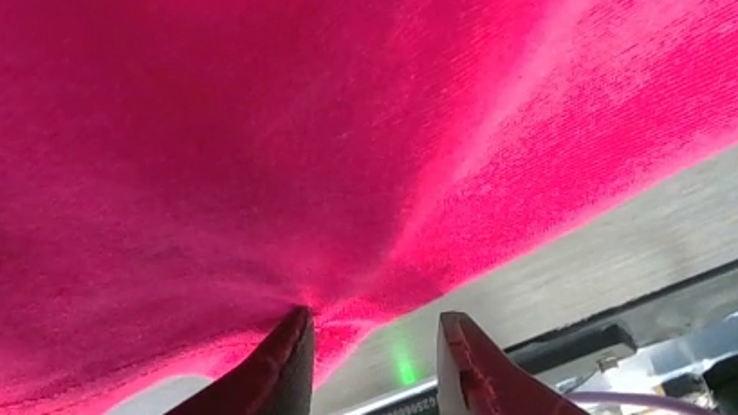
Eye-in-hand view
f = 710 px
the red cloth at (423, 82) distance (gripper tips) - 7.6 cm
